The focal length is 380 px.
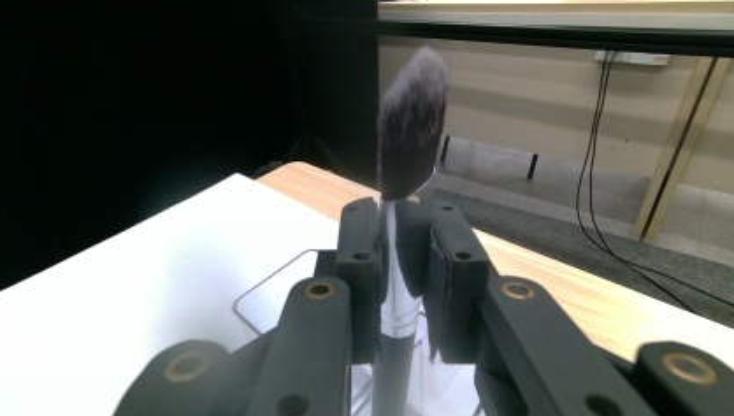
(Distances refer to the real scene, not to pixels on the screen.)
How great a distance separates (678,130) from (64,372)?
1.41 meters

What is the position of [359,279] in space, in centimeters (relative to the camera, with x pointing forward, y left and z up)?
(7.4, 0.2, -1.4)

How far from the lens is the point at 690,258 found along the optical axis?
1230 mm

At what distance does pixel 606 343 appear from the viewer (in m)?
0.30

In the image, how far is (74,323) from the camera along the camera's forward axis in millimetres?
336

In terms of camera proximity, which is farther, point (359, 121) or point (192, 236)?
point (359, 121)

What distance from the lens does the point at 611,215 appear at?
1.41m

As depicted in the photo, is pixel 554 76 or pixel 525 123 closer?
pixel 554 76

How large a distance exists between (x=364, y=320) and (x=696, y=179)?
1.42 m

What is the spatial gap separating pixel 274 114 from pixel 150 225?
0.68m

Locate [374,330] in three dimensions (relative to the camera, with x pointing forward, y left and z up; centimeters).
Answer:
(8.0, -0.2, -2.6)

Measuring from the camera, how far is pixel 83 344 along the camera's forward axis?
1.036ft

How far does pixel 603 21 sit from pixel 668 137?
0.52 m

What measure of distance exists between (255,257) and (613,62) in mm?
1166

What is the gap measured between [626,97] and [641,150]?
174mm

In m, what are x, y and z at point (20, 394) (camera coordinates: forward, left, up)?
(0.283, 0.259, -0.139)

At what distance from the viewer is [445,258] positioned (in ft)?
0.24

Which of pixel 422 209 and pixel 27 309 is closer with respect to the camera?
pixel 422 209

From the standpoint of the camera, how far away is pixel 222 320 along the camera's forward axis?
32.4 cm

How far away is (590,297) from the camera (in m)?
0.34

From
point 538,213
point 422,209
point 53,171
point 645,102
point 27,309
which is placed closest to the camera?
point 422,209

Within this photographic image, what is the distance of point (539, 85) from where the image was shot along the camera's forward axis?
1233 mm

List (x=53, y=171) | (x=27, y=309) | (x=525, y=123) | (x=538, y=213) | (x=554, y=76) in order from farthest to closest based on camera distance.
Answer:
(x=538, y=213) > (x=525, y=123) > (x=554, y=76) > (x=53, y=171) > (x=27, y=309)
